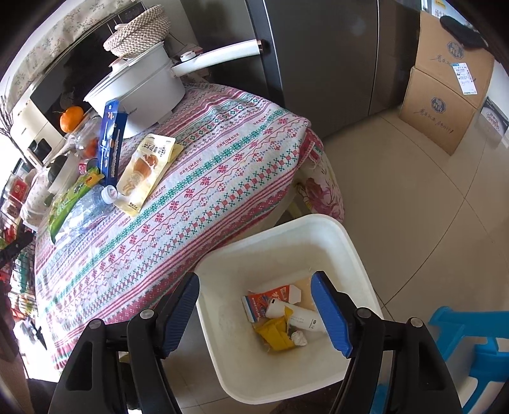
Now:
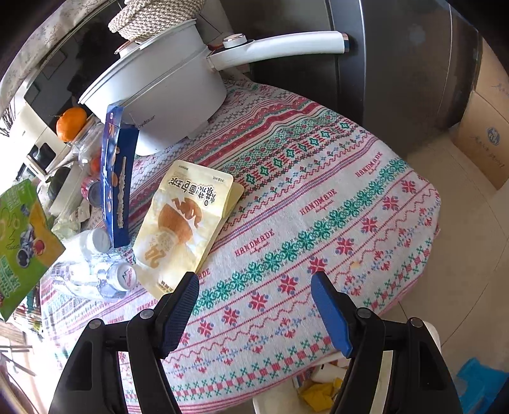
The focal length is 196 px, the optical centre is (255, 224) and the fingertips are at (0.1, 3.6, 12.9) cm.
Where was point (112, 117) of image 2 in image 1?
[110, 107]
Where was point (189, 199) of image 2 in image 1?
[153, 155]
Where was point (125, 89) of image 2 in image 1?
[120, 90]
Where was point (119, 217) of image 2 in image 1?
[112, 169]
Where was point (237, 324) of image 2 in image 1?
[177, 208]
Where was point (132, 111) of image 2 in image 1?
[124, 104]
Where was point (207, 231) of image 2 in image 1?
[159, 169]
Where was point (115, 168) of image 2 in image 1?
[113, 136]
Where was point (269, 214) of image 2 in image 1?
[200, 151]
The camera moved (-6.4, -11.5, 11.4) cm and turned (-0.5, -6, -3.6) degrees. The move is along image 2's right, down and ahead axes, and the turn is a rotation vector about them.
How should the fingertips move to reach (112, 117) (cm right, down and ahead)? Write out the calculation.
Match in image 1: (110, 107)
Lens distortion: too large to triangulate
Depth ≈ 16.1 cm
Right of the camera ≈ -17.2 cm
Down from the camera ≈ -12.8 cm
Offset = (right, down, depth) − fingertips = (-17.2, -12.8, 16.1) − (0.1, 3.6, 12.9) = (-17.3, -16.4, 3.2) cm
Between the fingers? no
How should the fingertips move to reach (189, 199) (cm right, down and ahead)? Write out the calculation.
Match in image 1: (153, 155)
Lens distortion: too large to triangulate
Depth ≈ 20.0 cm
Right of the camera ≈ -7.0 cm
Down from the camera ≈ -2.6 cm
Offset = (right, down, depth) − fingertips = (-7.0, -2.6, 20.0) − (0.1, 3.6, 12.9) = (-7.1, -6.2, 7.1) cm
Between the fingers? no
